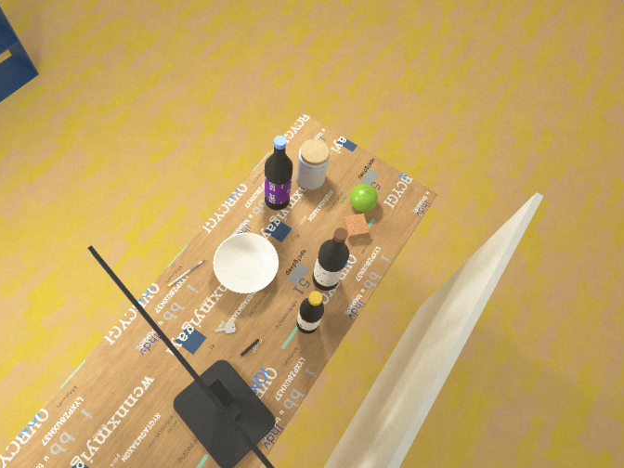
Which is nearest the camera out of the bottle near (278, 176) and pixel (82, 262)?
bottle near (278, 176)
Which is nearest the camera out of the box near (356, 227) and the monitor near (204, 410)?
monitor
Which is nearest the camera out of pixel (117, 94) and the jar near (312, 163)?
jar near (312, 163)
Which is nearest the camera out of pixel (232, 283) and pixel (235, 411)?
pixel (235, 411)
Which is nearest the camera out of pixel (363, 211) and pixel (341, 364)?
pixel (363, 211)
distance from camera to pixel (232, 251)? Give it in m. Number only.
1.39
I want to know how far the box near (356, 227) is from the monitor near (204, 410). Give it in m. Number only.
0.64
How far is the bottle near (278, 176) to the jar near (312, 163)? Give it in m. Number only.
0.13
